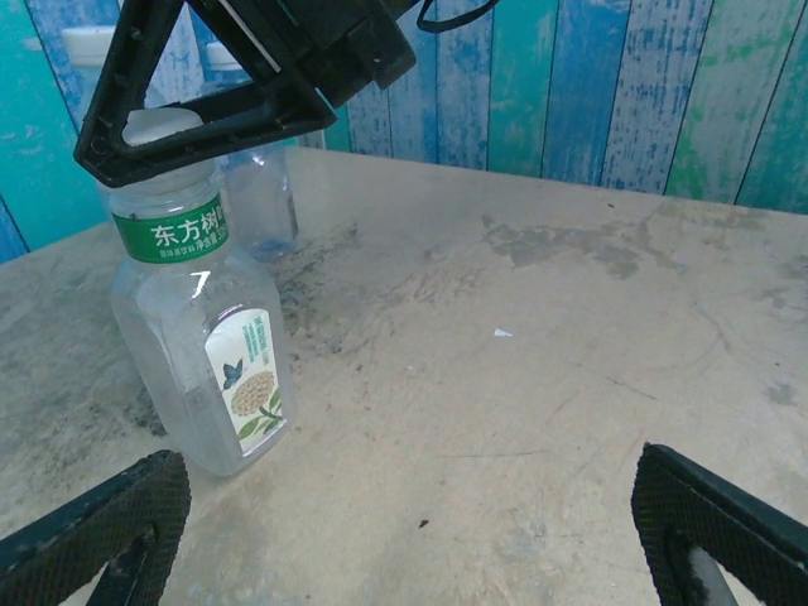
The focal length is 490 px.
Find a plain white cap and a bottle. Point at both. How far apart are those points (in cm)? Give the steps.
Plain white cap: pixel (89, 43), depth ≈ 26.5 cm
Bottle: pixel (195, 302), depth ≈ 19.6 cm
Difference in the image plane ≈ 16.6 cm
Depth difference = 26.5 - 19.6 = 6.9 cm
Straight-line distance = √(difference in the image plane² + depth difference²) = √(16.6² + 6.9²) = 18.0 cm
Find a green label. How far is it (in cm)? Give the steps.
Pixel: (174, 239)
Edges: (124, 243), (224, 223)
Apparent span = √((224 - 124)² + (243 - 223)²) = 102 px
Physical span ≈ 3.7 cm
Depth = focal length × physical span / apparent span = 490 × 3.7 / 102 = 17.8 cm
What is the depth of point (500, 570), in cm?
21.5
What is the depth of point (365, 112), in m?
0.784
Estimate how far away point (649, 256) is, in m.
0.452
